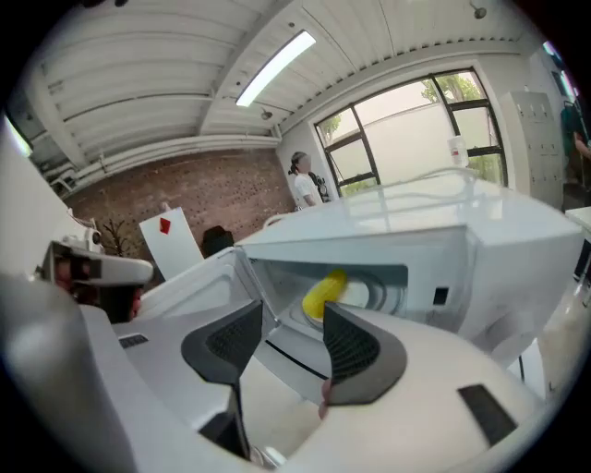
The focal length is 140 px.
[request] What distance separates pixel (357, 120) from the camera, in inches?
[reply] 86.5
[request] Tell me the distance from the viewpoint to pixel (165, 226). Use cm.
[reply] 126.0
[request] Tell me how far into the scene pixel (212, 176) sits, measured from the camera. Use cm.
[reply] 226.7
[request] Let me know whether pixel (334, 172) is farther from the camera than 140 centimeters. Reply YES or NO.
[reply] YES.
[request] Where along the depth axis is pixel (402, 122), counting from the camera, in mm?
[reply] 1727
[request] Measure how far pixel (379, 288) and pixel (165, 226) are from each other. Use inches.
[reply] 77.1
